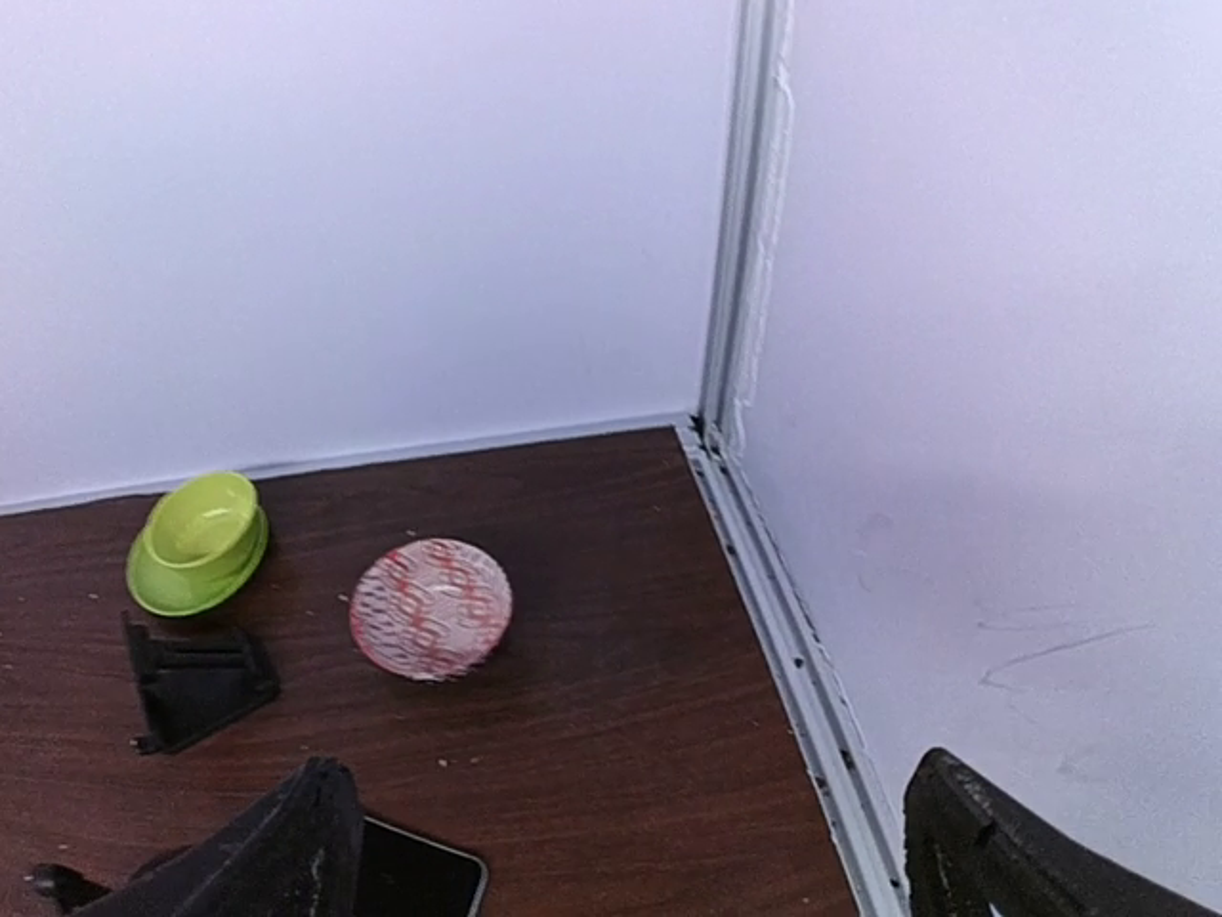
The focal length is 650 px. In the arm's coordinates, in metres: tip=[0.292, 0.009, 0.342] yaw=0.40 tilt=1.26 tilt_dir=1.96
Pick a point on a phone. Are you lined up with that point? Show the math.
Phone: pixel (413, 877)
Spot straight below the gripper: below the picture
Offset right in the picture ≈ -0.130 m
Offset up in the picture ≈ 0.043 m
Picture right, in the arm's axes = (cos(yaw), sin(yaw)) = (cos(0.40), sin(0.40)) = (0.921, 0.389)
Picture up, in the arm's axes = (-sin(yaw), cos(yaw)) = (-0.389, 0.921)
Move = offset right × picture right + offset up × picture up = -0.130 × (0.921, 0.389) + 0.043 × (-0.389, 0.921) = (-0.136, -0.011) m
Goal = tip + move = (0.292, 0.009) + (-0.136, -0.011) = (0.156, -0.002) m
Length of the move = √((-0.136)² + (-0.011)²) = 0.136 m
Lined up (within 0.02 m)? 0.136 ≥ 0.02, so no
